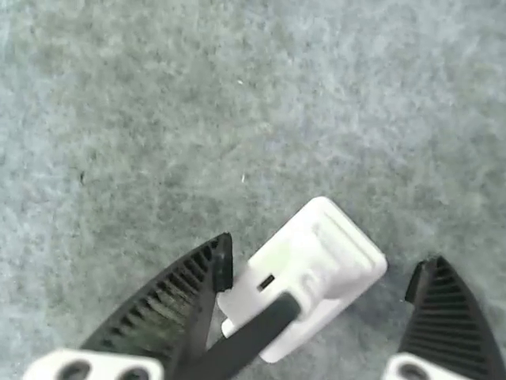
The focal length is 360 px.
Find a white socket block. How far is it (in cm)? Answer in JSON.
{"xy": [320, 259], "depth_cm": 10.6}
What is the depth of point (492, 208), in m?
0.111
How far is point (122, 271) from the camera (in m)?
0.141
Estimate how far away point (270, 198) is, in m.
0.127
